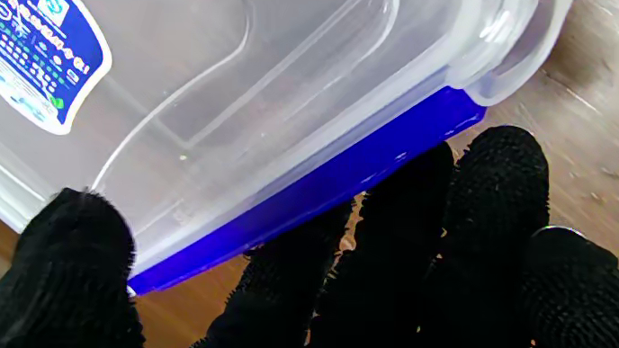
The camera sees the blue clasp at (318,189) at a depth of twelve centimetres.
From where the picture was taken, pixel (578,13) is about thirteen centimetres away.
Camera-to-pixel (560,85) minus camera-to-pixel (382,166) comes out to three centimetres.
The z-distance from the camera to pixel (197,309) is thirty-four centimetres.
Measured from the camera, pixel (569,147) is fifteen centimetres away.
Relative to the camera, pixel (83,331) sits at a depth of eight centimetres.
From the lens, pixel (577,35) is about thirteen centimetres away.
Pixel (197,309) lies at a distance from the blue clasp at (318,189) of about twenty-four centimetres.
